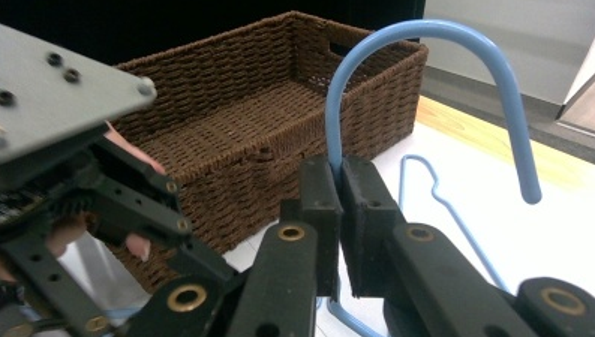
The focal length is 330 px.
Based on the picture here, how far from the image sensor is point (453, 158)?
15.80 inches

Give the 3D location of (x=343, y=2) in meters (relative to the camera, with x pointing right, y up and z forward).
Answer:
(0.169, 0.605, 1.171)

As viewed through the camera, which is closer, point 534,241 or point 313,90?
point 534,241

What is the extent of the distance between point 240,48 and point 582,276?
489 mm

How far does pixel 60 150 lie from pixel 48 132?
0.035 feet

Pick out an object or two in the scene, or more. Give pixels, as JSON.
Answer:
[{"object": "wire", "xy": [333, 126]}]

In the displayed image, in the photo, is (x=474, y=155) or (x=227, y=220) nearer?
(x=227, y=220)

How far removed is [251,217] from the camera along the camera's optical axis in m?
0.328

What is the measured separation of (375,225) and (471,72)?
1835 millimetres

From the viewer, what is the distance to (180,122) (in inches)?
19.83

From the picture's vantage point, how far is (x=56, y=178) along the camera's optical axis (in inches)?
5.32

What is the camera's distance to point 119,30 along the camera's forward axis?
74.3 centimetres

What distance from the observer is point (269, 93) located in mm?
562

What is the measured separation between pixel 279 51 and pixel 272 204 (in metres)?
0.311

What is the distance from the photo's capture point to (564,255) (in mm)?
291

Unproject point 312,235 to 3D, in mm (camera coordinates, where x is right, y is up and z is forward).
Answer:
(3, -14, 68)

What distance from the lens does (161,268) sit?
11.30 inches

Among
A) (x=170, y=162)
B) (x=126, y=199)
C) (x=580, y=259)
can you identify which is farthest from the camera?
(x=170, y=162)
